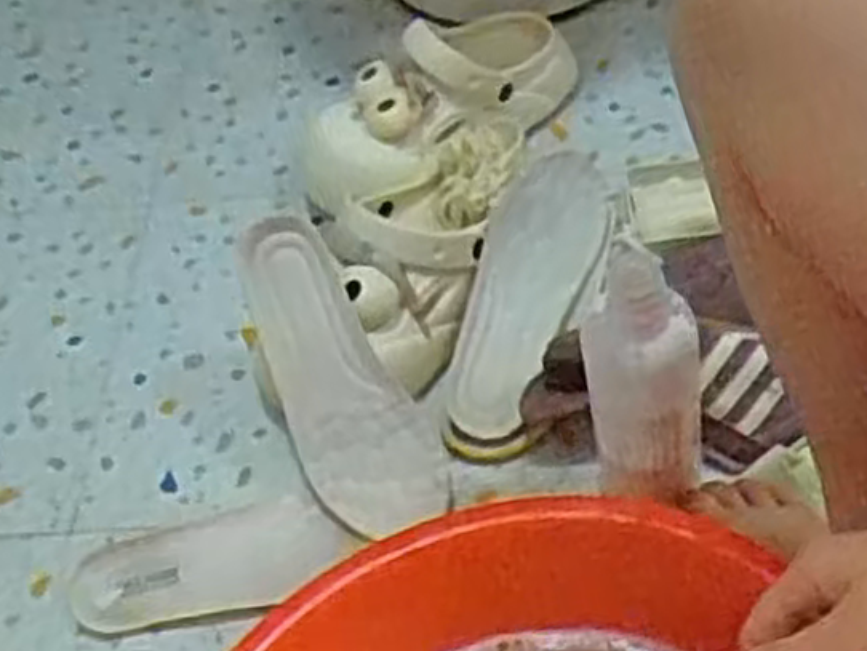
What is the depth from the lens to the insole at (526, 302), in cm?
83.6
